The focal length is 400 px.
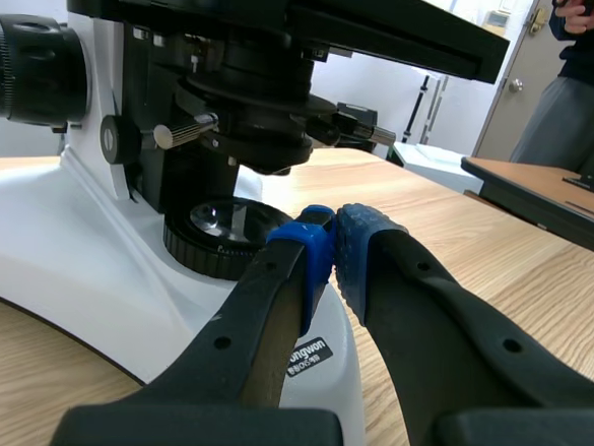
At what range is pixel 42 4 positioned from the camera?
121.3cm

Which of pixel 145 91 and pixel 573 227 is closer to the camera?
pixel 145 91

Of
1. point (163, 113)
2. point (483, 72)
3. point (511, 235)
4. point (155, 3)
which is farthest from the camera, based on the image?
point (511, 235)

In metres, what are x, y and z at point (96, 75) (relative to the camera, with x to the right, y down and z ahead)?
(-0.100, -0.074, 0.200)

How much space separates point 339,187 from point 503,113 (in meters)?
2.835

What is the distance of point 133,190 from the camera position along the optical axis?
21.6 cm

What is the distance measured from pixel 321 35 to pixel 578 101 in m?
1.285

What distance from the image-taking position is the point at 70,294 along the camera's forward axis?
0.593 ft

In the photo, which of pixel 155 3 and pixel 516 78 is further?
pixel 516 78

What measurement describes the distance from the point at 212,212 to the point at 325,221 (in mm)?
79

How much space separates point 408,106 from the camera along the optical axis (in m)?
2.946

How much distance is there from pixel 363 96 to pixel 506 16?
1.131m

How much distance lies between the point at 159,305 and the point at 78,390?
0.068 m

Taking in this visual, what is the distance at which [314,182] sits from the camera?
0.544 meters

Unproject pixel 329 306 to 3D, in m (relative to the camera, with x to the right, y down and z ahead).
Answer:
(0.015, 0.039, 0.184)

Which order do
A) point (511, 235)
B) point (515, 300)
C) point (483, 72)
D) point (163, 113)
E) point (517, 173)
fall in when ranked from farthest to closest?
1. point (517, 173)
2. point (511, 235)
3. point (515, 300)
4. point (163, 113)
5. point (483, 72)

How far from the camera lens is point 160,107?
0.588 ft

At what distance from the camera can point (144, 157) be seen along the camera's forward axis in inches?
7.97

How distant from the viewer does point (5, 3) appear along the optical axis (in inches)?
46.03

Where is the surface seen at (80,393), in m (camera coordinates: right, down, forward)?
(-0.101, 0.080, 0.185)

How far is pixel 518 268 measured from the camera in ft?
1.395

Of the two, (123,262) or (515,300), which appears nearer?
(123,262)

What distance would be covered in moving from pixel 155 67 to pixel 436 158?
1.754m
